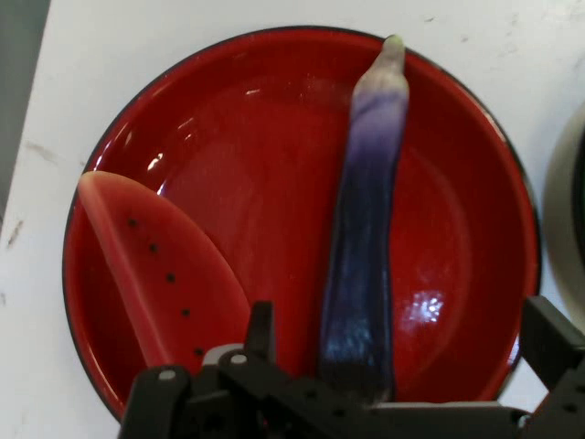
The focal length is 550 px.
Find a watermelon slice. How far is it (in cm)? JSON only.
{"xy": [161, 262], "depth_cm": 25.9}
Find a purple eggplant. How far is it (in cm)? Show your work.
Position in the image: (366, 238)
Edge pixels: (355, 394), (371, 65)
Span in the image = √((371 − 355)² + (394 − 65)²) = 329 px
Real span ≈ 16.6 cm
Depth = focal length × real span / span in the image = 550 × 16.6 / 329 = 27.8 cm
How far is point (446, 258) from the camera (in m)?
0.299
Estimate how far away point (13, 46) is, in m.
0.630
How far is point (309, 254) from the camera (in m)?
0.312
